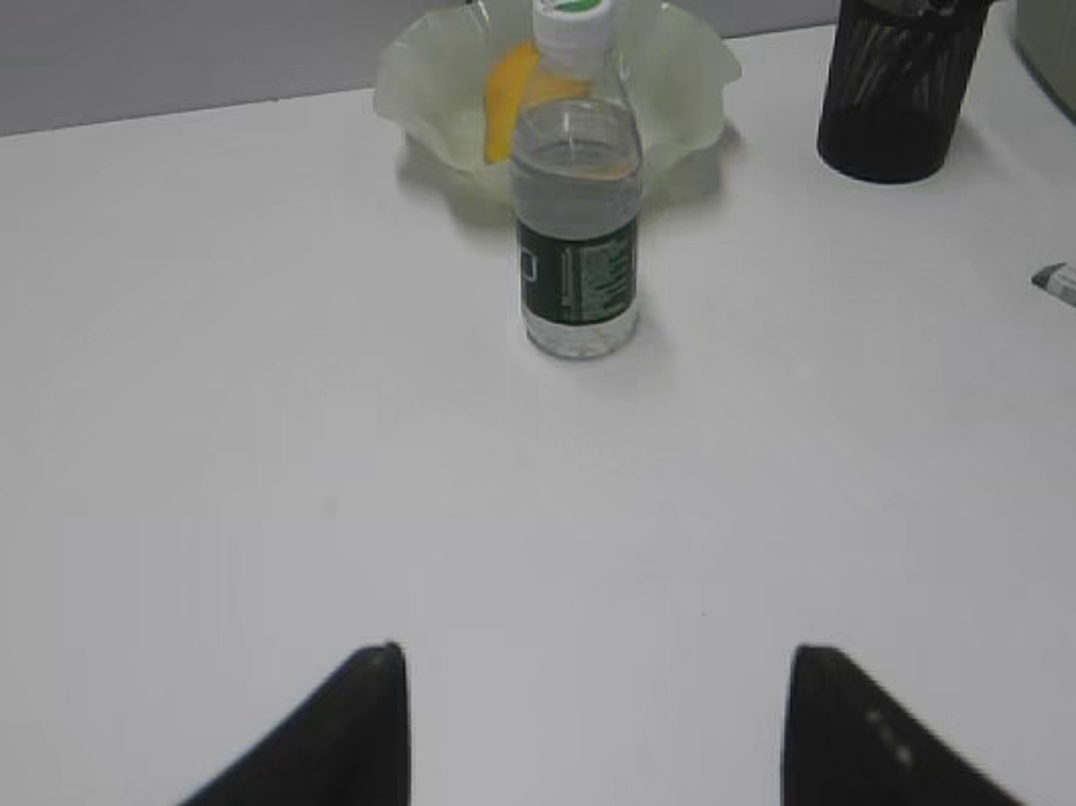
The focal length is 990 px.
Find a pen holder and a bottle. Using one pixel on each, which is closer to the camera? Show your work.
Pen holder: at (902, 65), depth: about 54.4 cm
Bottle: at (578, 152), depth: about 42.1 cm
Depths: 42.1 < 54.4
Closer: bottle
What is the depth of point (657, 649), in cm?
39.0
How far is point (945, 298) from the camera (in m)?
0.524
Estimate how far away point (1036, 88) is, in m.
0.661
